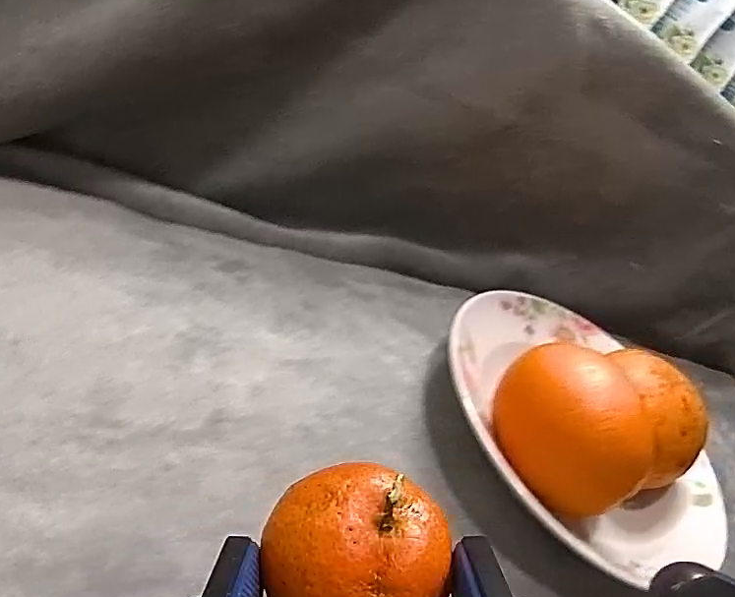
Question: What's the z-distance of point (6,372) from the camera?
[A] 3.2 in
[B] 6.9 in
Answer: B

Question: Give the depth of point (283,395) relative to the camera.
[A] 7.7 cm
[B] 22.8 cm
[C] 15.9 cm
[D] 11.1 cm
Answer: B

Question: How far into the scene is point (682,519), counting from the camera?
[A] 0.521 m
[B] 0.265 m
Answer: B

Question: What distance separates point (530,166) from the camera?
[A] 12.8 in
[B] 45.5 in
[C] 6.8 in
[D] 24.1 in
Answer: A

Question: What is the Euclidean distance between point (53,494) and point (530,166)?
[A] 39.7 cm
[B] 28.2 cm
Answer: B

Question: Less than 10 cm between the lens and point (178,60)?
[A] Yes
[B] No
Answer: B

